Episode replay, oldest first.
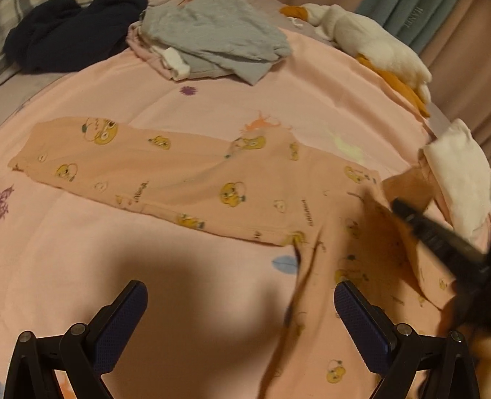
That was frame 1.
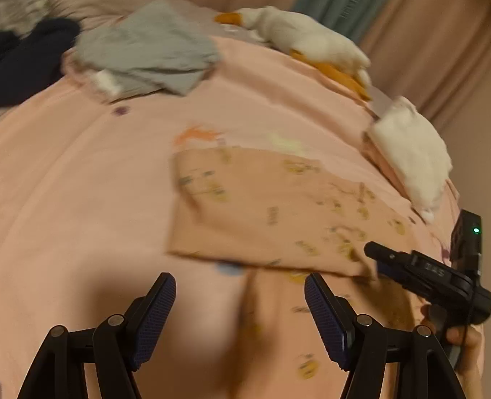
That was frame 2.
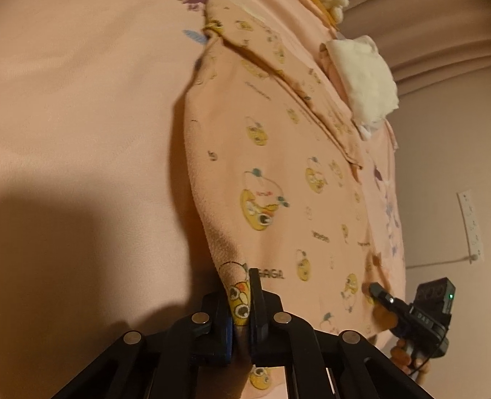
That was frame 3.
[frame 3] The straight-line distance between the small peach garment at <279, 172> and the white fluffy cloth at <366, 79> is 20.9 inches.
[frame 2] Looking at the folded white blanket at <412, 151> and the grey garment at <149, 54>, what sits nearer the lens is the grey garment.
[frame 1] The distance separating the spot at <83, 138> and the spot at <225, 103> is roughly 7.8 inches.
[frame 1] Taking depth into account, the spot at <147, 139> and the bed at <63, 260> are 5.9 inches apart.
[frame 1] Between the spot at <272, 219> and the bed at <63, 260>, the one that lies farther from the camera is the spot at <272, 219>.
